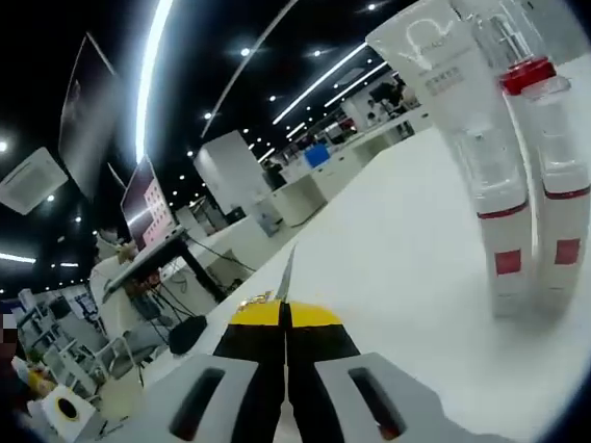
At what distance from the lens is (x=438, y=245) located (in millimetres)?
207

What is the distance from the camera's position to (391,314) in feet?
0.561

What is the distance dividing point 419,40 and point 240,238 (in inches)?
79.90

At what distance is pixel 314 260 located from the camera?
38.8cm

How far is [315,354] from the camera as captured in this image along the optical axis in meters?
0.069

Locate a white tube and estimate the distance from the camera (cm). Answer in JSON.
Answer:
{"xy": [438, 56], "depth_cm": 7.0}

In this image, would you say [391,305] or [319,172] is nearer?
[391,305]

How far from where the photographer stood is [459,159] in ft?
0.308

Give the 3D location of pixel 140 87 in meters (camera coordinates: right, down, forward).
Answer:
(-1.638, -1.396, 1.577)

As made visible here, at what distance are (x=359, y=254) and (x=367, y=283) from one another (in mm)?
80

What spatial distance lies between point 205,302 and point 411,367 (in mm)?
1724

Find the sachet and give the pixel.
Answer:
[286,275]

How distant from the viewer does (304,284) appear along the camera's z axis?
326 mm

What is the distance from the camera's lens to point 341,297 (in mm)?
240

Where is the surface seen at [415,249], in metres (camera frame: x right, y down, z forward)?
(0.143, 0.035, 0.233)

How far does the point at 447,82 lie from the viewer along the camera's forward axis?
0.075 metres

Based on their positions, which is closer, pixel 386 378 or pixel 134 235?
pixel 386 378

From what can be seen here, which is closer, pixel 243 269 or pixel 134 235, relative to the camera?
pixel 134 235

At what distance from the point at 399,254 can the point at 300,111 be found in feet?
16.835
